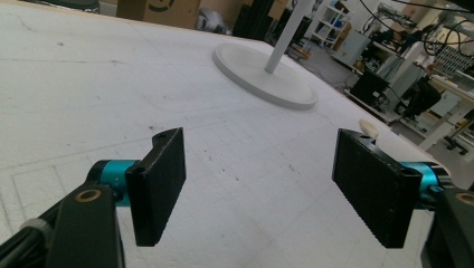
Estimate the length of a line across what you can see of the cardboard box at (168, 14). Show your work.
Real size ≈ 58.1 cm
Opposite edges: (116, 14), (197, 14)
Size in the image = 197 − 116 = 81 px
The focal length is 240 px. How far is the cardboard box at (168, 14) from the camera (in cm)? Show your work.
Depth = focal length × real size / size in the image = 240 × 58.1 / 81 = 172.1 cm
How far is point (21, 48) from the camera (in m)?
0.228
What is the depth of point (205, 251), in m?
0.150
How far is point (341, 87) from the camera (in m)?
3.030
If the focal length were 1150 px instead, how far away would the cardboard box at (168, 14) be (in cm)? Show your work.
Depth = focal length × real size / size in the image = 1150 × 58.1 / 81 = 824.9 cm
